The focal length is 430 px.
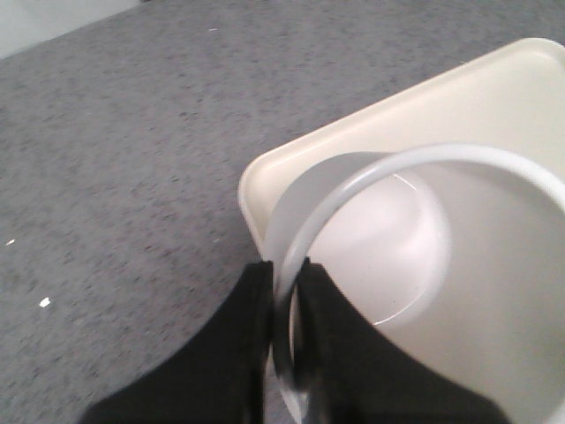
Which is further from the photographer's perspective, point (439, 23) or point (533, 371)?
point (439, 23)

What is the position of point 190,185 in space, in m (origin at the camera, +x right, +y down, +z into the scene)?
(-0.079, -0.006, 0.370)

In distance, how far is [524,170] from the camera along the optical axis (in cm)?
11.0

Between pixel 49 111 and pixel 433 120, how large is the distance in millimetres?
343

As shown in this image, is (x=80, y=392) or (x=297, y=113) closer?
(x=80, y=392)

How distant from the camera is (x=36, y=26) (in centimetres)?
41.2

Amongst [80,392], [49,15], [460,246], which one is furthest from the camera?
[49,15]

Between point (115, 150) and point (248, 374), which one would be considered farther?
point (115, 150)

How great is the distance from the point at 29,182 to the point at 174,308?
17.2 centimetres

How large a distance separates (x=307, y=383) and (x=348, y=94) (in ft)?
1.064

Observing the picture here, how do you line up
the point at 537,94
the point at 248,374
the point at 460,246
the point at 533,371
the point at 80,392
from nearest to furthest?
the point at 248,374
the point at 533,371
the point at 460,246
the point at 80,392
the point at 537,94

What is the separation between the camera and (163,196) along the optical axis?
36.8cm

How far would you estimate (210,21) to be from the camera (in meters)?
0.425

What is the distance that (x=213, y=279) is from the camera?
344mm

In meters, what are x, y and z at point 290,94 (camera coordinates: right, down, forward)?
(0.006, -0.089, 0.392)

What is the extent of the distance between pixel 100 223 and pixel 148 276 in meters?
0.063

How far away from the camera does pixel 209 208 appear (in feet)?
1.191

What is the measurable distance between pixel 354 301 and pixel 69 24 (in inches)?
15.45

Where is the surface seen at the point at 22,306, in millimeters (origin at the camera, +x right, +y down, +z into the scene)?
(-206, 90, 345)

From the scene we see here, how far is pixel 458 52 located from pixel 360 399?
39.6cm

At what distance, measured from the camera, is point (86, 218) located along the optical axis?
1.200 ft

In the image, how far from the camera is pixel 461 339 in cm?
16.7

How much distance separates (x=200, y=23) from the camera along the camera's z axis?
42.4 centimetres
